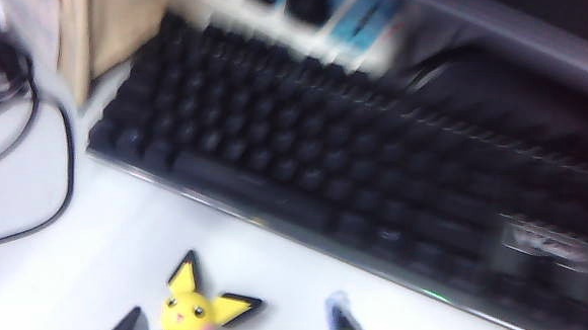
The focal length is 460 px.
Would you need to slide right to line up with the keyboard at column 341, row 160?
yes
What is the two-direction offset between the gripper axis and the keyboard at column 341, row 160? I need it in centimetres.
right: 4.6, down: 9.9
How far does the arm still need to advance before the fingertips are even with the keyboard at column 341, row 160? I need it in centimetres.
19.7
